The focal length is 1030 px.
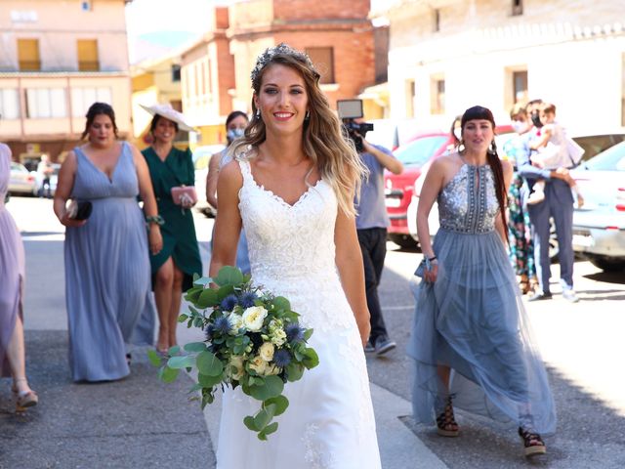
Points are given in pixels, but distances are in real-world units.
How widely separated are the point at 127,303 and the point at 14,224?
1.18 metres

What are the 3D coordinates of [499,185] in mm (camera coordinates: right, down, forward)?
(1090, -288, 6035)

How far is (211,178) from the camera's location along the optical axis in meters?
8.34

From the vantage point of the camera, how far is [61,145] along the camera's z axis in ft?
207

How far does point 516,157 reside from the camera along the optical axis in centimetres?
1093

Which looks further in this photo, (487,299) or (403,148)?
(403,148)

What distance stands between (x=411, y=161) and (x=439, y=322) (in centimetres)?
936

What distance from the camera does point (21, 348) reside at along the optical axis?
22.2 ft

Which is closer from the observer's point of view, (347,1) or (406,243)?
(406,243)

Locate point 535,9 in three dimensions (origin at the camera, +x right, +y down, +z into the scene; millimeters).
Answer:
(5619, -5668, 26062)

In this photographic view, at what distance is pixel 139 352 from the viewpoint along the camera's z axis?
28.5ft

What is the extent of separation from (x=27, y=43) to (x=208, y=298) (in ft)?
207

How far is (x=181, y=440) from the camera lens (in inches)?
236

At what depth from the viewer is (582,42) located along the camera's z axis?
24266 mm

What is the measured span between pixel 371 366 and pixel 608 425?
2.19m

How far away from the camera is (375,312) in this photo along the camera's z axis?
824 cm

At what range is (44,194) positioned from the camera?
1613 inches

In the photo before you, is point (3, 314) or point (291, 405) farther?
point (3, 314)

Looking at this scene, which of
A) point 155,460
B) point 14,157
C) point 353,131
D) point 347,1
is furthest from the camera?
point 14,157

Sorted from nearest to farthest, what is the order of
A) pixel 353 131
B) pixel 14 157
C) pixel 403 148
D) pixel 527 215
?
pixel 353 131
pixel 527 215
pixel 403 148
pixel 14 157

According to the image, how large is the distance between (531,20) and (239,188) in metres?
23.5

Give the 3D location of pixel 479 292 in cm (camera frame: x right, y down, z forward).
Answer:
(95, 33, 590)

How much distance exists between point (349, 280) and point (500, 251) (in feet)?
6.43
